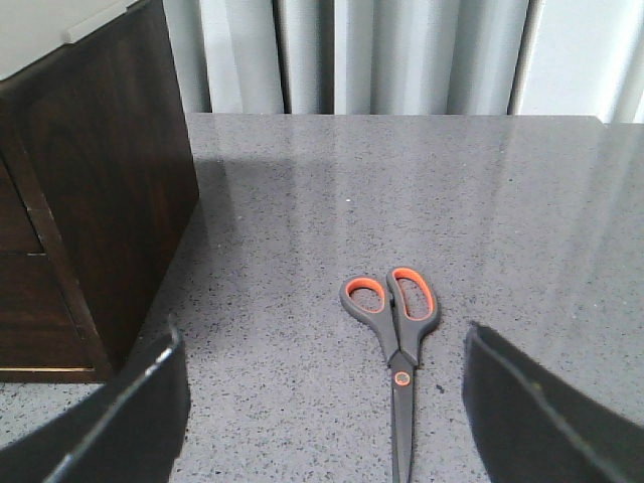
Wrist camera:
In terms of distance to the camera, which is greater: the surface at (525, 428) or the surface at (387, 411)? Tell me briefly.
The surface at (387, 411), I'd say.
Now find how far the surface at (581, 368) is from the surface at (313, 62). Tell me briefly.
It comes to 20.7 inches.
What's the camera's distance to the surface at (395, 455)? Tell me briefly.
Maybe 11.6 inches.
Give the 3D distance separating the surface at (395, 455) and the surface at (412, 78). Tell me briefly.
The distance is about 21.5 inches.
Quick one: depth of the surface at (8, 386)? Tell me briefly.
Around 13.4 inches.
